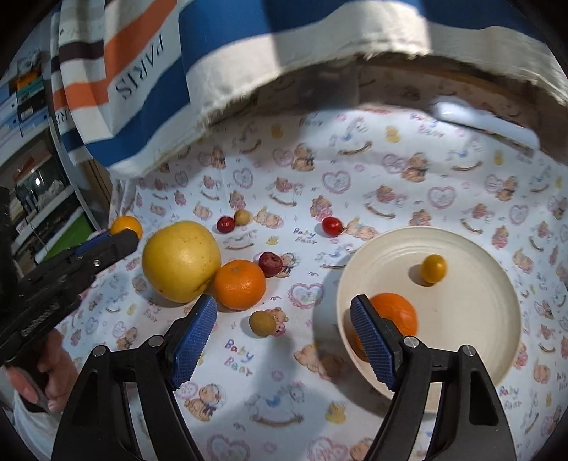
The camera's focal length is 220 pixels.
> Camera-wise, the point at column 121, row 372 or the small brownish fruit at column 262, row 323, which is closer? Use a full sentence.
Weighing the point at column 121, row 372 against the small brownish fruit at column 262, row 323 for camera distance, the nearer is the point at column 121, row 372.
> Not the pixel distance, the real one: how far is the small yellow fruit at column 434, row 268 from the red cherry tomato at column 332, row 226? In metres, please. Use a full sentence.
A straight line from the small yellow fruit at column 434, row 268 to the red cherry tomato at column 332, row 226 would be 0.131 metres long.
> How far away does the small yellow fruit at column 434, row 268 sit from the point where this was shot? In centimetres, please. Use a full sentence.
The camera sees the small yellow fruit at column 434, row 268 at a depth of 17.1 centimetres.
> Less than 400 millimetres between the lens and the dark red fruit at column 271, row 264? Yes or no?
yes
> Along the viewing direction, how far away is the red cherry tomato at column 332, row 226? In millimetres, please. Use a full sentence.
The z-distance from the camera to the red cherry tomato at column 332, row 226 is 262 millimetres.
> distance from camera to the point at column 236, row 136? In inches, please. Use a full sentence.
Looking through the camera, the point at column 236, row 136 is about 10.4 inches away.
